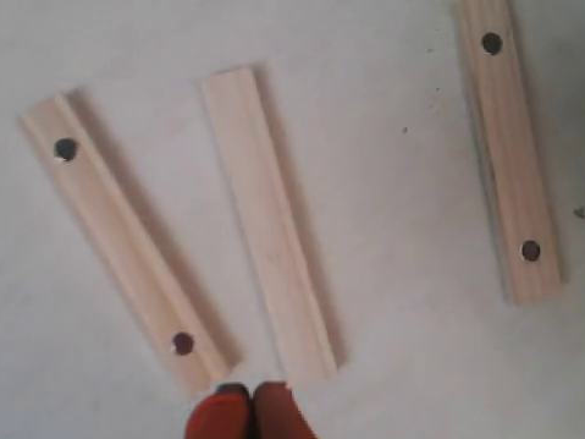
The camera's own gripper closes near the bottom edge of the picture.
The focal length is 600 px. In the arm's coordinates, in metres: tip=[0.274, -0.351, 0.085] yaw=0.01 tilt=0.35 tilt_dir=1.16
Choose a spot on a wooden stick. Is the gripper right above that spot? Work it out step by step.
Wooden stick: at (55, 131)
Going straight down, the gripper lands at: (215, 350)
Offset right in the picture ≈ -0.052 m
Offset up in the picture ≈ 0.074 m
Picture right, in the arm's axes = (cos(yaw), sin(yaw)) = (cos(0.01), sin(0.01)) = (1.000, 0.010)
Picture up, in the arm's axes = (-sin(yaw), cos(yaw)) = (-0.010, 1.000)
Move = offset right * picture right + offset up * picture up = -0.052 * (1.000, 0.010) + 0.074 * (-0.010, 1.000) = (-0.053, 0.073) m
Target = tip + move = (0.274, -0.351) + (-0.053, 0.073) = (0.221, -0.278) m
Distance to move = sqrt((-0.053)^2 + 0.073^2) = 0.090 m
Lined up (within 0.02 m)? 0.090 >= 0.02, so no
